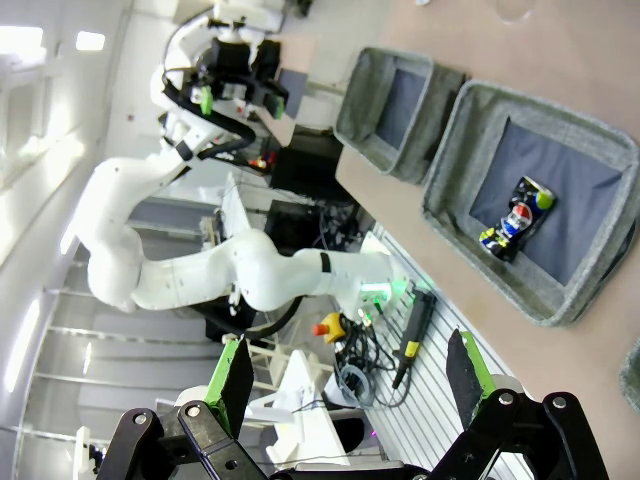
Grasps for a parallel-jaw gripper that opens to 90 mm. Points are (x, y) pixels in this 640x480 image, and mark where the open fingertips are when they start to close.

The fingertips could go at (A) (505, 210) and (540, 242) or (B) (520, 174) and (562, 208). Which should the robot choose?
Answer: A

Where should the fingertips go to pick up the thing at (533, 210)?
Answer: [[504, 206], [543, 242]]

